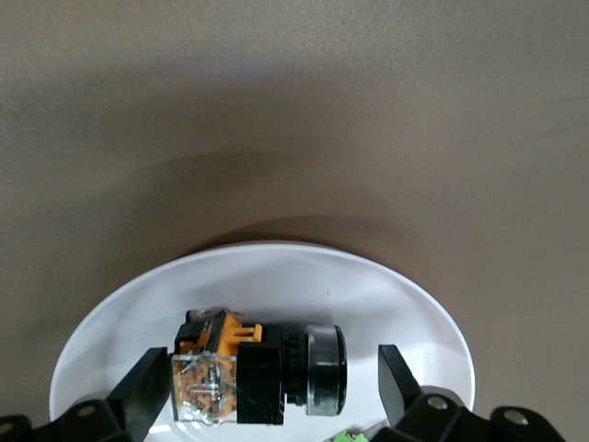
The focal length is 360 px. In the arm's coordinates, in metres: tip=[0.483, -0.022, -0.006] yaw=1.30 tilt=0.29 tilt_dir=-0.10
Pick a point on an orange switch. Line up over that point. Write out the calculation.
Orange switch: at (248, 372)
Going straight down, the gripper lands at: (272, 352)
Error right in the picture: about -0.009 m
Error up in the picture: about 0.016 m, after correcting for the viewing angle (in raw pixels, the point is below the landing spot)
Picture right, in the arm's axes = (cos(yaw), sin(yaw)) = (cos(1.30), sin(1.30)) = (0.267, 0.964)
Picture up, in the arm's axes = (-sin(yaw), cos(yaw)) = (-0.964, 0.267)
Move = error right * picture right + error up * picture up = -0.009 * (0.267, 0.964) + 0.016 * (-0.964, 0.267) = (-0.018, -0.004) m
Goal = tip + move = (0.483, -0.022) + (-0.018, -0.004) = (0.465, -0.026) m
Length of the move = sqrt((-0.018)^2 + (-0.004)^2) = 0.018 m
Lined up to begin with (within 0.02 m)? 0.018 < 0.02, so yes
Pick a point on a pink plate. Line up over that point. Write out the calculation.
Pink plate: at (277, 275)
Going straight down, the gripper lands at: (272, 352)
Error right in the picture: about 0.004 m
Error up in the picture: about 0.043 m
Picture right, in the arm's axes = (cos(yaw), sin(yaw)) = (cos(1.30), sin(1.30)) = (0.267, 0.964)
Picture up, in the arm's axes = (-sin(yaw), cos(yaw)) = (-0.964, 0.267)
Move = error right * picture right + error up * picture up = 0.004 * (0.267, 0.964) + 0.043 * (-0.964, 0.267) = (-0.040, 0.015) m
Goal = tip + move = (0.483, -0.022) + (-0.040, 0.015) = (0.443, -0.007) m
Length of the move = sqrt((-0.040)^2 + 0.015^2) = 0.043 m
Lined up to begin with (within 0.02 m)? 0.043 >= 0.02, so no
